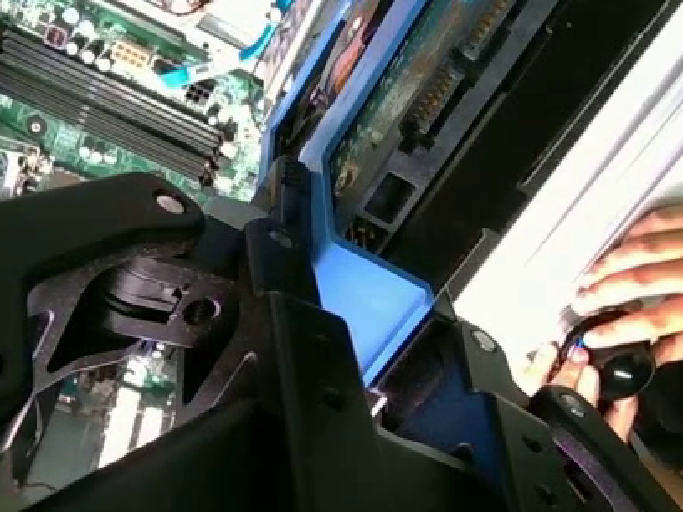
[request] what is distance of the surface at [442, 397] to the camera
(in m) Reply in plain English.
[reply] Somewhere near 0.120 m.
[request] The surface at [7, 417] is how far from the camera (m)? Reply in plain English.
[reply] Depth: 0.062 m.
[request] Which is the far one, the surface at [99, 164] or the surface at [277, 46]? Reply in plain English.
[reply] The surface at [99, 164] is further away.
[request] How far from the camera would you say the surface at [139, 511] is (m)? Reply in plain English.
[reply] Around 0.063 m.
